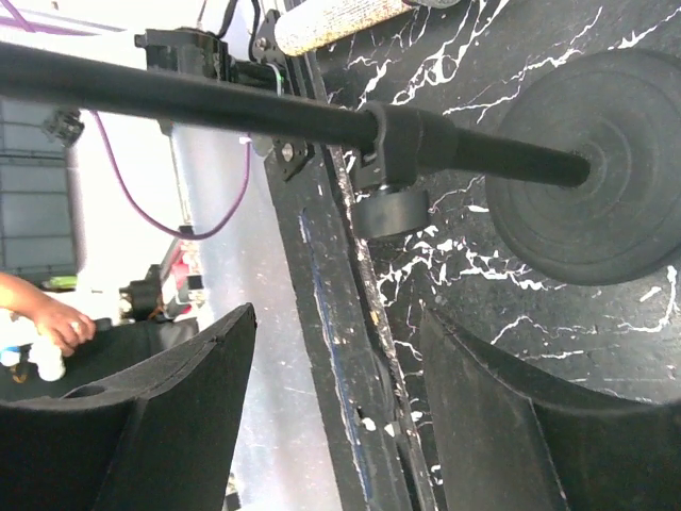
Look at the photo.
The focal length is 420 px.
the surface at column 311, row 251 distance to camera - 47 cm
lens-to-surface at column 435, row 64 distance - 30 cm
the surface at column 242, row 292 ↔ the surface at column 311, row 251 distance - 23 cm
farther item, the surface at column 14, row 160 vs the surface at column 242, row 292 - the surface at column 14, row 160
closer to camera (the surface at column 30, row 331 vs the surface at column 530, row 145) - the surface at column 530, row 145
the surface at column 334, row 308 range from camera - 44 cm
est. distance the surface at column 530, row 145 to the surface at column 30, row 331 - 98 cm
